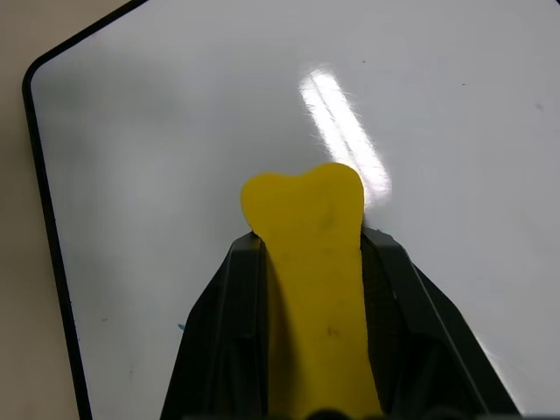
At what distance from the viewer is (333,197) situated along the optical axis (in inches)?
3.57

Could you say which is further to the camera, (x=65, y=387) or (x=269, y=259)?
(x=65, y=387)

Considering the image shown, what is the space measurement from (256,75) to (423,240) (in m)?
0.084

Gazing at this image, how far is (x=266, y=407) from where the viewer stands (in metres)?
0.068

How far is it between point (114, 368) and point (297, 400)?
74mm

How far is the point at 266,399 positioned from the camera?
0.068 metres

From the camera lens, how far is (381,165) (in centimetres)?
11.6

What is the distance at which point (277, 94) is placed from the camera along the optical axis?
128 mm

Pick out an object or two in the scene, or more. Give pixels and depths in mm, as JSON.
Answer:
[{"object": "eraser", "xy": [311, 263], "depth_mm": 86}]

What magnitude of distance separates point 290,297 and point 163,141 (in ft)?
0.277

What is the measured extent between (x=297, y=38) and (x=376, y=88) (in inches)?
1.45

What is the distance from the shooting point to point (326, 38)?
12.8 centimetres

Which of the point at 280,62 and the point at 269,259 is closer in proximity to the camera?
the point at 269,259

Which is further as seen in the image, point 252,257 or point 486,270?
point 486,270

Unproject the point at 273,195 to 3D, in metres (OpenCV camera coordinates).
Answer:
(-0.001, -0.004, 0.092)

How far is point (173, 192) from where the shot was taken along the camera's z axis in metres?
0.129

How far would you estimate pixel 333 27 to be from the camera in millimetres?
128

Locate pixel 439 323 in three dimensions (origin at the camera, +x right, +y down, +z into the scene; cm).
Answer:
(3.0, 2.1, 6.3)
